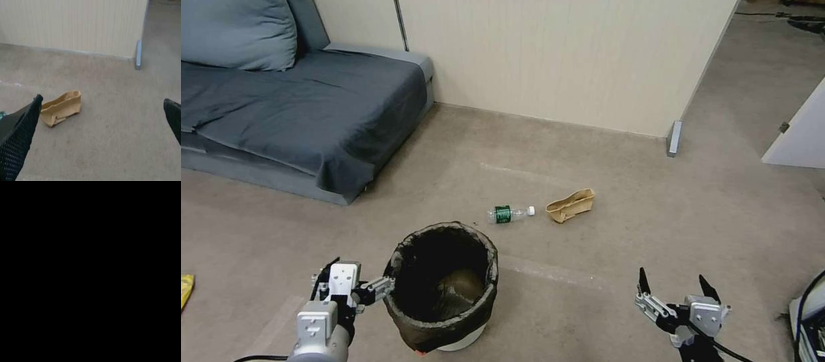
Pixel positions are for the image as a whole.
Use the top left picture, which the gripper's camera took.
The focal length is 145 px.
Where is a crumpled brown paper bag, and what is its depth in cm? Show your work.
Position in the image: (62, 107)
Edges: (41, 118), (80, 98)
Size in the image = √((80 - 41)² + (118 - 98)²) = 44 px
Actual size ≈ 18.5 cm
Depth = focal length × actual size / size in the image = 145 × 18.5 / 44 = 61.0 cm
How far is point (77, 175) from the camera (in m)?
0.476
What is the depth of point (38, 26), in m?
1.051
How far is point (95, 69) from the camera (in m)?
0.953
